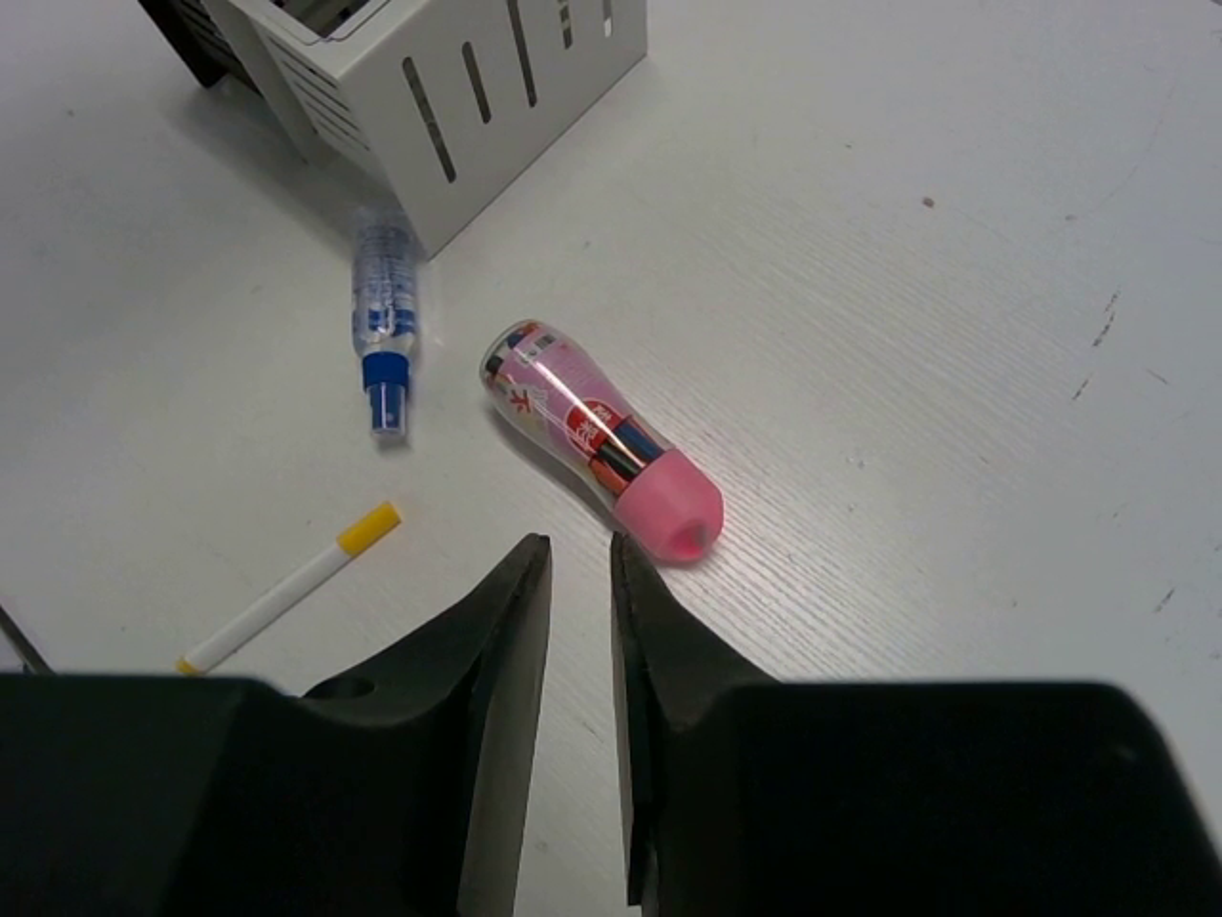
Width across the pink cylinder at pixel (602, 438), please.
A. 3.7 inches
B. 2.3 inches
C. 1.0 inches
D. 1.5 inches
D
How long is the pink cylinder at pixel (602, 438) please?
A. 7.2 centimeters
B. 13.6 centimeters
B
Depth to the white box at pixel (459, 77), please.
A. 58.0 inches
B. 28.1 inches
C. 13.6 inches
C
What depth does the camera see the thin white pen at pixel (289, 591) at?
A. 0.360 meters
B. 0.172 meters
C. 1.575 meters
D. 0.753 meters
A
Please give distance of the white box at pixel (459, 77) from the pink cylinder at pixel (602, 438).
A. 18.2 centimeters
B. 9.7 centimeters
A
